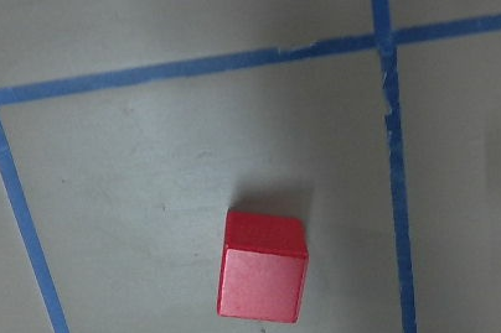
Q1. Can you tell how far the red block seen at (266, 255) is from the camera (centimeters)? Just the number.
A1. 32.6

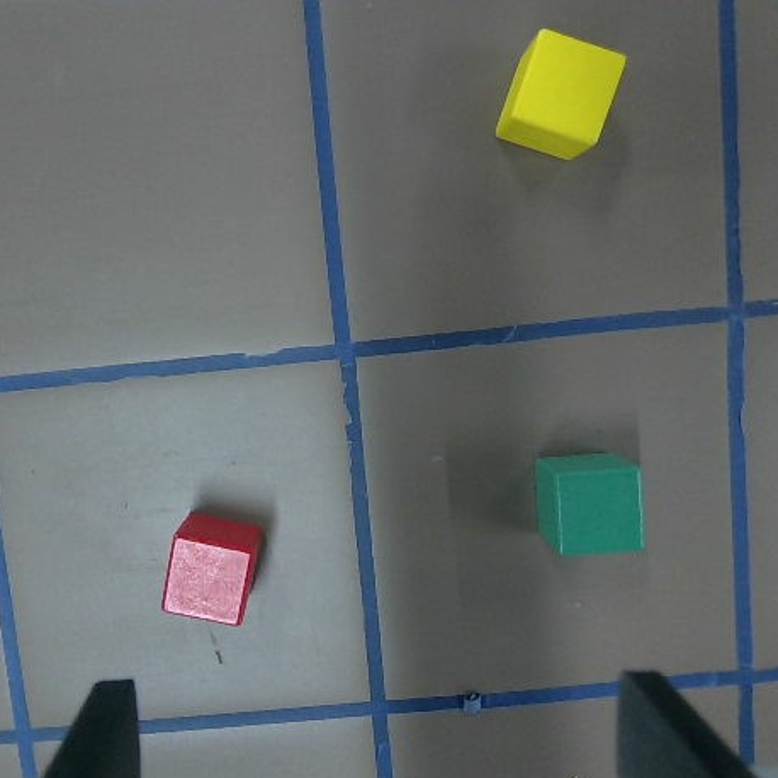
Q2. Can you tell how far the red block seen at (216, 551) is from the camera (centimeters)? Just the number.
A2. 45.9

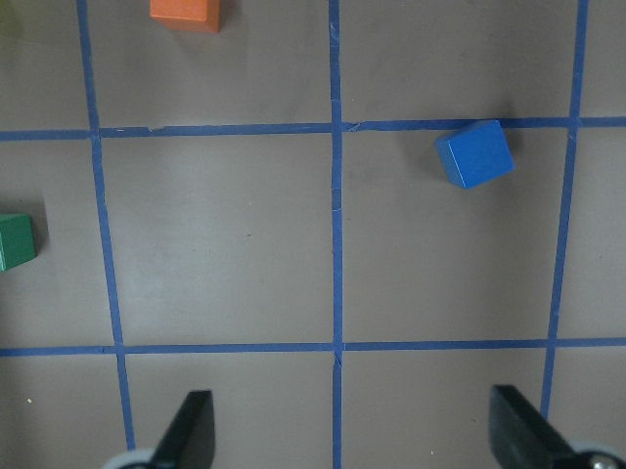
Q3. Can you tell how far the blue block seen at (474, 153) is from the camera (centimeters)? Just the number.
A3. 41.1

